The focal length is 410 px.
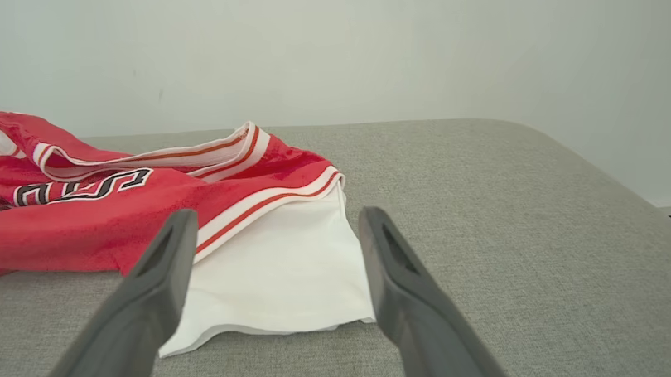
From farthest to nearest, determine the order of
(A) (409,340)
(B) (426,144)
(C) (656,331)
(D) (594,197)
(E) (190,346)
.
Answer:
(B) (426,144)
(D) (594,197)
(C) (656,331)
(E) (190,346)
(A) (409,340)

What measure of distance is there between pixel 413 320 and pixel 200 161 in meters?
0.248

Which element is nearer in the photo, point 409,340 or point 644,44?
point 409,340

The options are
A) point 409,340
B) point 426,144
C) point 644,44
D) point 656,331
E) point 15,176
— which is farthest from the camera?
point 644,44

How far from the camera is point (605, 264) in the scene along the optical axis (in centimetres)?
28.9

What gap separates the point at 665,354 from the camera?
0.228m

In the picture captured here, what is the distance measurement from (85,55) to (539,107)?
0.740 meters

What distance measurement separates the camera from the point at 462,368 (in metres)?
0.068

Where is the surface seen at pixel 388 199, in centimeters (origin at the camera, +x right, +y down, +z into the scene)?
(4.2, 0.9, 33.7)

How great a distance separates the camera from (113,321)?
0.071m

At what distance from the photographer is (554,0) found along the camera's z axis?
2.156ft

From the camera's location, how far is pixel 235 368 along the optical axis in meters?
0.202

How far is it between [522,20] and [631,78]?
23.5cm

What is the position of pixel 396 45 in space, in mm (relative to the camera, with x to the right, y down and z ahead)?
(91, -220, 651)

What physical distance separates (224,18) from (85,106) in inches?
10.35

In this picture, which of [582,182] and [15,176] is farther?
[582,182]

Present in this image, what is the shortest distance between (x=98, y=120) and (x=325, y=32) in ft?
1.275

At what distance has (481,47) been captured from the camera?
67.3cm

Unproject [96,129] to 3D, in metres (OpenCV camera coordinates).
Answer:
(-0.393, -0.098, 0.633)

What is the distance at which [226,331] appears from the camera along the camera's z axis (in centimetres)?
21.9

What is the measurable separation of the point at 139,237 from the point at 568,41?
714 mm

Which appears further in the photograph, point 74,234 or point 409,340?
point 74,234

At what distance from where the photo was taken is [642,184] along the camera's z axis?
0.840 meters
